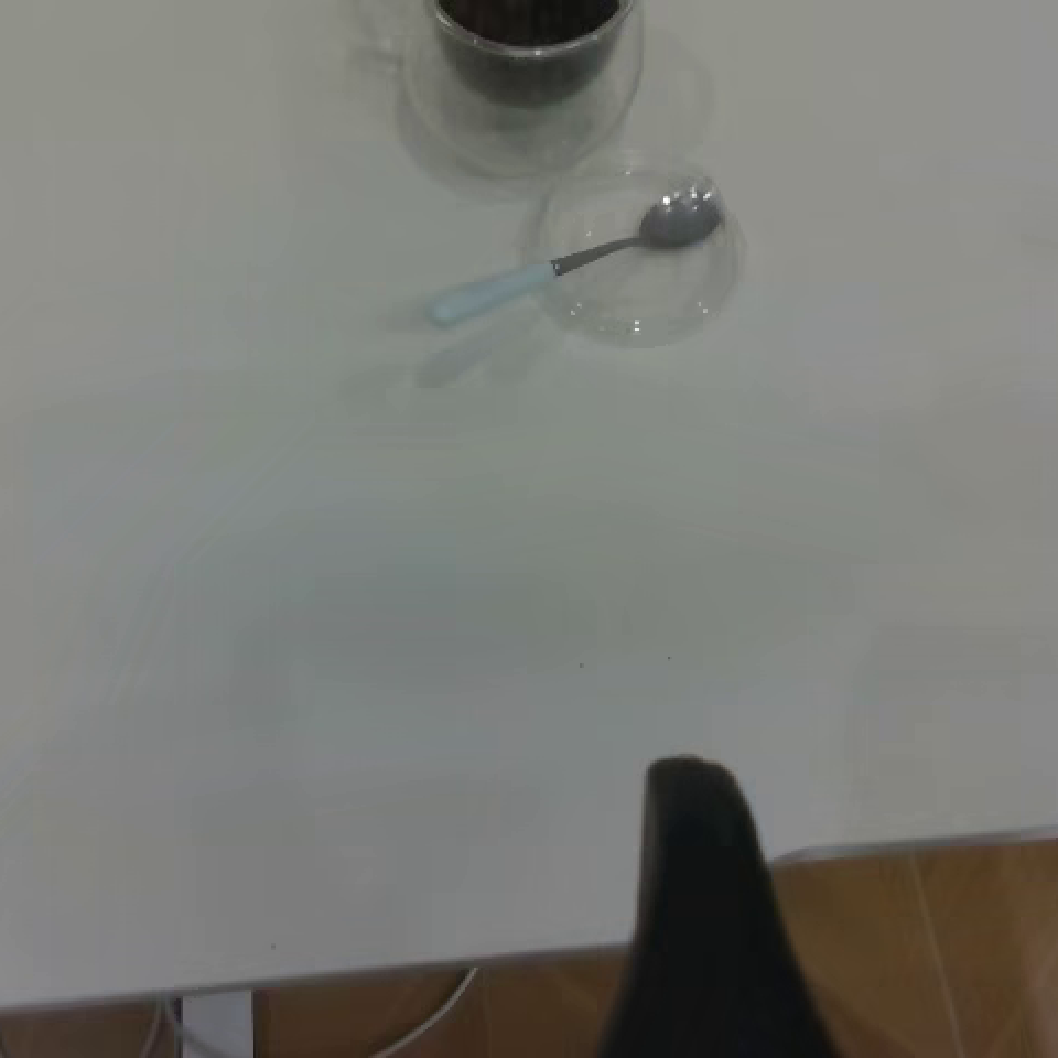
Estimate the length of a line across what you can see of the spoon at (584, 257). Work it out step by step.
True size ≈ 13.4 cm
Opposite edges: (432, 319), (720, 203)
Size in pixels = √((720 − 432)² + (319 − 203)²) = 310 px
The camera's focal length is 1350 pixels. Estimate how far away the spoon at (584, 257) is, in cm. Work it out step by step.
Depth = focal length × true size ÷ size in pixels = 1350 × 13.4 ÷ 310 = 58.4 cm
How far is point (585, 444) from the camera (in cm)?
52.9
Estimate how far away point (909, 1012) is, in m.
1.220
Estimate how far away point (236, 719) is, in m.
0.483
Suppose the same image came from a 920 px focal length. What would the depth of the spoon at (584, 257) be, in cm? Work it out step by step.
Depth = focal length × true size ÷ size in pixels = 920 × 13.4 ÷ 310 = 39.8 cm
